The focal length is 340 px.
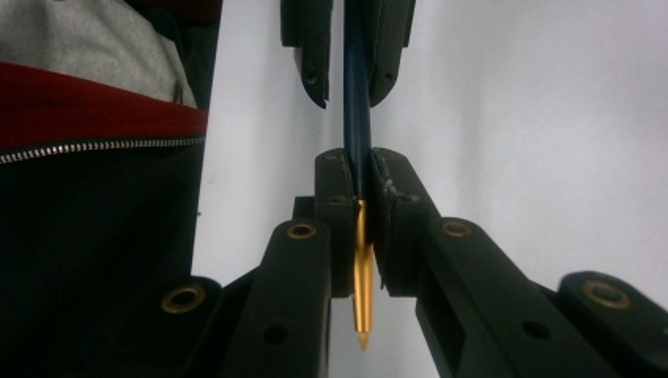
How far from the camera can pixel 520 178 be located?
0.156 m

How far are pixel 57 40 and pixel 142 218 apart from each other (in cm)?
13.4

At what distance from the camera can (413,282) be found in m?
0.082

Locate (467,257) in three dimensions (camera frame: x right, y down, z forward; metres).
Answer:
(0.025, 0.013, 0.064)

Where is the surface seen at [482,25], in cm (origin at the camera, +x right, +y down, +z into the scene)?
(7.6, -8.2, 17.2)

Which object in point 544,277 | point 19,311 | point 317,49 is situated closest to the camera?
point 317,49

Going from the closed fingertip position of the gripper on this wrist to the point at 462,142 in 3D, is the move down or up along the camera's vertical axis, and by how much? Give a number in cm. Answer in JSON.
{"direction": "up", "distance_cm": 2.9}

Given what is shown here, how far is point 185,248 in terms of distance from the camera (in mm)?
196

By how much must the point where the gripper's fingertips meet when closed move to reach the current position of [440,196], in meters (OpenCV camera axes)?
(0.042, -0.003, 0.051)

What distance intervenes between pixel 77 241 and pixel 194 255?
5.8 centimetres

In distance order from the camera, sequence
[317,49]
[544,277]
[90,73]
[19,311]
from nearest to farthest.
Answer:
[317,49]
[544,277]
[19,311]
[90,73]

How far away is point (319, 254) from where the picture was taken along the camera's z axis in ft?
0.218

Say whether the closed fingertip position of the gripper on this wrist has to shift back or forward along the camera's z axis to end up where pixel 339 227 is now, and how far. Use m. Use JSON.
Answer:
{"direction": "back", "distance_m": 0.034}

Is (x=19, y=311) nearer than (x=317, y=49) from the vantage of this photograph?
No

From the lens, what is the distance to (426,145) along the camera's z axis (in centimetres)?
16.9

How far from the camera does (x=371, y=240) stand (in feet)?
0.318

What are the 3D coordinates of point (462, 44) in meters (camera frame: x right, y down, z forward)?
(0.065, -0.073, 0.173)

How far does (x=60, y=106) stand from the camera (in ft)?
0.553

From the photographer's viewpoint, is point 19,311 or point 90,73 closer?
point 19,311

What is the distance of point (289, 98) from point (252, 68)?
0.031m

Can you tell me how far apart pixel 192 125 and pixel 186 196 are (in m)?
0.046

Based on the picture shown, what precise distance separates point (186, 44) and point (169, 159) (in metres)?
0.131

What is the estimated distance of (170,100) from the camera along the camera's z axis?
23.2 cm

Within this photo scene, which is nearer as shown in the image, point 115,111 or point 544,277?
point 544,277

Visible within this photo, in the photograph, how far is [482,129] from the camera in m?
0.164

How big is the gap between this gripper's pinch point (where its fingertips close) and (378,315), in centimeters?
7.3

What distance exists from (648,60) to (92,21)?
1.035 ft
